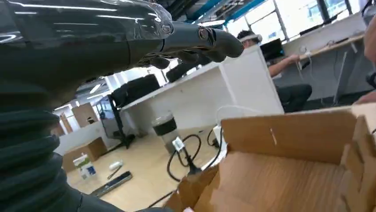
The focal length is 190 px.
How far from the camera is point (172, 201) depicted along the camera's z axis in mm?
281

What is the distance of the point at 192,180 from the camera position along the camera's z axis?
0.997ft

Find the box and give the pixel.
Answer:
[287,149]
